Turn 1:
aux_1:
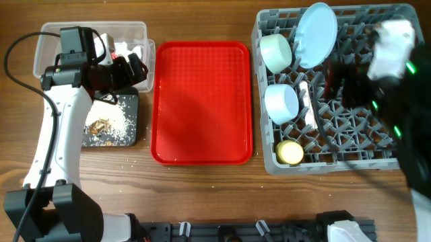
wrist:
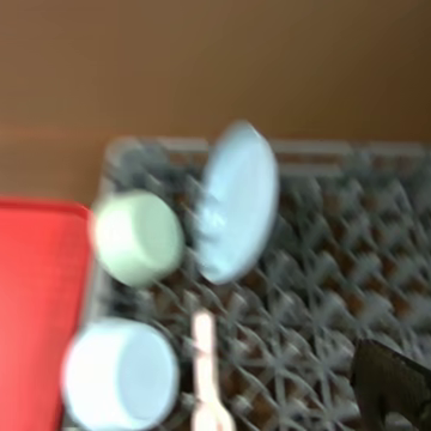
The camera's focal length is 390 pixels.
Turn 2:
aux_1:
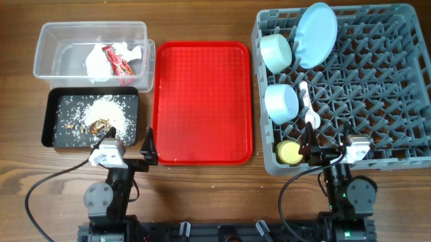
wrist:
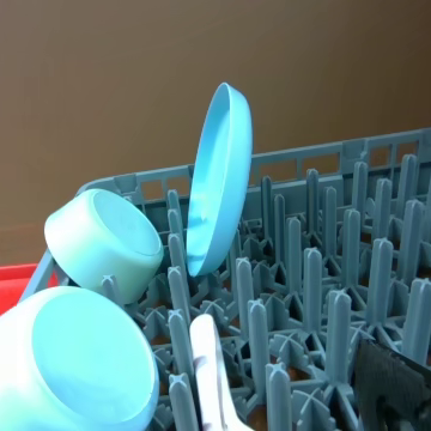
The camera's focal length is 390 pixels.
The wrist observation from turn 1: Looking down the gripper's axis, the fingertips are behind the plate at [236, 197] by 35.8 cm.
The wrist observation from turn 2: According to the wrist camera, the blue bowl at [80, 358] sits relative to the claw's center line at 8.8 cm down.
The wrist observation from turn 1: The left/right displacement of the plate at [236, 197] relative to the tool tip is 8.1 cm right.
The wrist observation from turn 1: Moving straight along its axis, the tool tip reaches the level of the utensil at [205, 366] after 24.5 cm.
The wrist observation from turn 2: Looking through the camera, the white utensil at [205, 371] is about 26.0 cm away.
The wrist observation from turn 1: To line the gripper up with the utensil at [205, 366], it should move 4.1 cm right and 25.7 cm down.
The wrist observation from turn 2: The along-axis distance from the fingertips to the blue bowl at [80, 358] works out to 8.7 cm.
